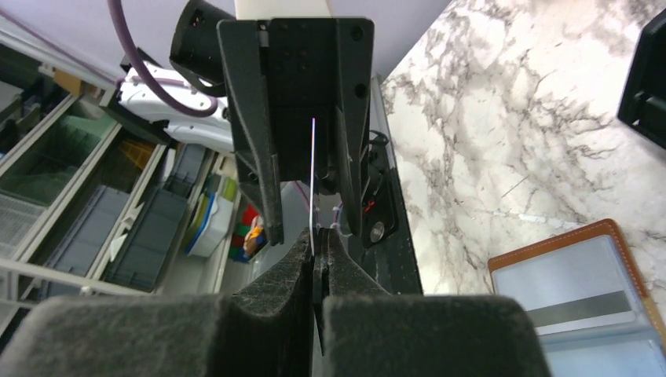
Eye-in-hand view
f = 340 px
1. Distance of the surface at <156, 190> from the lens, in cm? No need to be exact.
213 cm
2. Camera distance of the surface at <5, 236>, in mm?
1673 mm
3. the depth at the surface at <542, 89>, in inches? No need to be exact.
13 in
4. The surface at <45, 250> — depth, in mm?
1713 mm
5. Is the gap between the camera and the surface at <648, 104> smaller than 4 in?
no
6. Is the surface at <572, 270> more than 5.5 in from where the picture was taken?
yes
